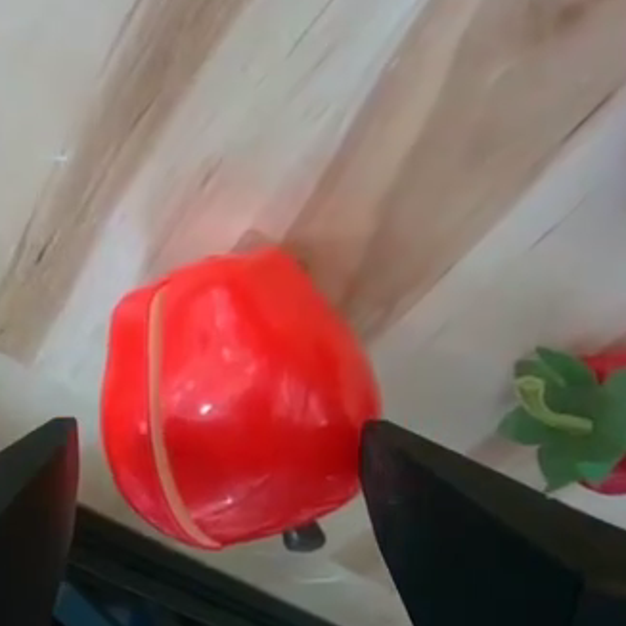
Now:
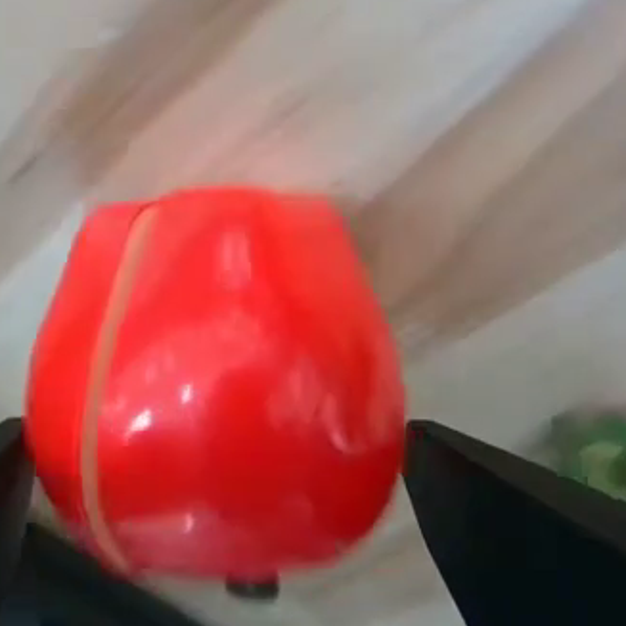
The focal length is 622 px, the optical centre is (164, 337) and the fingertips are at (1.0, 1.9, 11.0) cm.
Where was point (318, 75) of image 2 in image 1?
[222, 146]
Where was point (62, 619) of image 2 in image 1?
[156, 607]
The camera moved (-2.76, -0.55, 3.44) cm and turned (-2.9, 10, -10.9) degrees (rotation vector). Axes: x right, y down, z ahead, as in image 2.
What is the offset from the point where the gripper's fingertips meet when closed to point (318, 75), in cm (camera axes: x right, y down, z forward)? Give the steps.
Same point in image 1: (222, 146)
Lens distortion: small
Corrected for the turn = (222, 146) rotated by (2.9, -10, 10.9) degrees = (152, 117)
Parallax in x = 152 − 318 = -166 px
Pixels from centre = 152 − 164 = -12 px
Depth = (focal length × move right − pixels from centre × move ahead) ÷ parallax = (622 × (-2.76) − (-12) × 3.44) ÷ (-166) = (-1716.72 − (-41.28)) ÷ (-166) = -1675.44 ÷ (-166) = 10.1 cm
Right of the camera = (x − centre x) × depth ÷ focal length = (318 − 164) × 10.1 ÷ 622 = 2.5 cm
Down from the camera = (y − centre y) × depth ÷ focal length = (75 − 337) × 10.1 ÷ 622 = -4.3 cm
Offset = (right, down, depth) − fingertips = (2.5, -4.3, 10.1) − (1.0, 1.9, 11.0) = (1.5, -6.2, -0.9) cm
Between the fingers? no
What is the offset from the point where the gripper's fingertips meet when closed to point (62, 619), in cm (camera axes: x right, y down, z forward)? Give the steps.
Same point in image 1: (156, 607)
Lens distortion: small
Corrected for the turn = (156, 607) rotated by (2.9, -10, 10.9) degrees = (-1, 560)
Parallax in x = -1 − 62 = -63 px
Pixels from centre = -1 − 164 = -165 px
Depth = (focal length × move right − pixels from centre × move ahead) ÷ parallax = (622 × (-2.76) − (-165) × 3.44) ÷ (-63) = (-1716.72 − (-567.6)) ÷ (-63) = -1149.12 ÷ (-63) = 18.2 cm
Right of the camera = (x − centre x) × depth ÷ focal length = (62 − 164) × 18.2 ÷ 622 = -3.0 cm
Down from the camera = (y − centre y) × depth ÷ focal length = (619 − 337) × 18.2 ÷ 622 = 8.3 cm
Offset = (right, down, depth) − fingertips = (-3.0, 8.3, 18.2) − (1.0, 1.9, 11.0) = (-4.0, 6.4, 7.2) cm
Between the fingers? no
